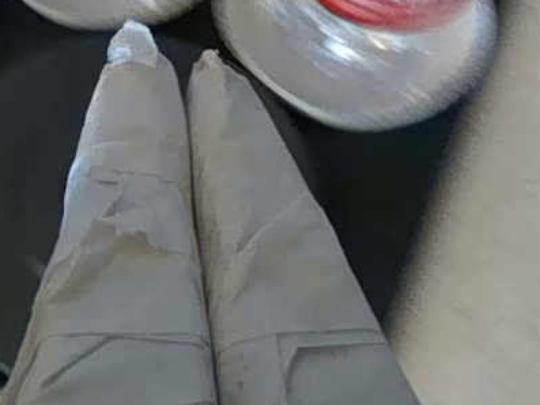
<question>Range to the spot at pixel (26, 180)?</question>
<answer>That's 29.8 cm.</answer>
<question>what depth is the spot at pixel (295, 67) at</question>
<answer>33.0 cm from the camera.</answer>
<question>Let me know the depth of the spot at pixel (499, 367).</question>
<answer>Approximately 31.5 cm.</answer>
